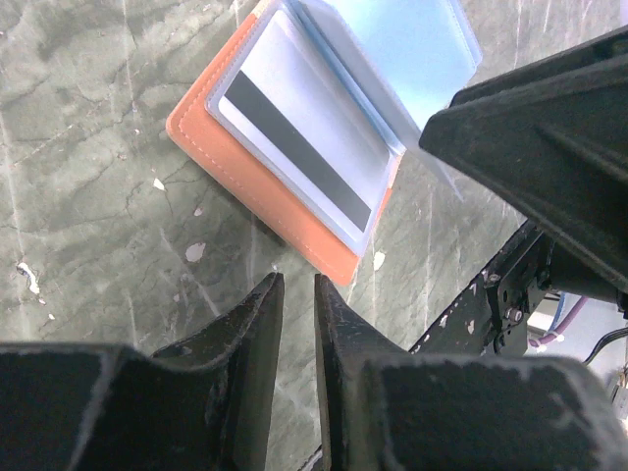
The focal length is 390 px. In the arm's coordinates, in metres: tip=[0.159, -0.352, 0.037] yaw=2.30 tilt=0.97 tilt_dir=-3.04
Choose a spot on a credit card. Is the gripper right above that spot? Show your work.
Credit card: pixel (295, 146)
Going straight down, the gripper lands at: (273, 272)
Gap right in the image: about -0.002 m
Gap up in the image: about 0.054 m
Image right, in the arm's axes = (cos(yaw), sin(yaw)) = (cos(2.30), sin(2.30)) = (-0.666, 0.746)
Image up, in the arm's axes = (-sin(yaw), cos(yaw)) = (-0.746, -0.666)
Move = gap right * image right + gap up * image up = -0.002 * (-0.666, 0.746) + 0.054 * (-0.746, -0.666) = (-0.039, -0.037) m
Target = tip + move = (0.159, -0.352) + (-0.039, -0.037) = (0.120, -0.389) m
Distance to move = sqrt((-0.039)^2 + (-0.037)^2) = 0.054 m
Lined up (within 0.02 m)? 0.054 >= 0.02, so no
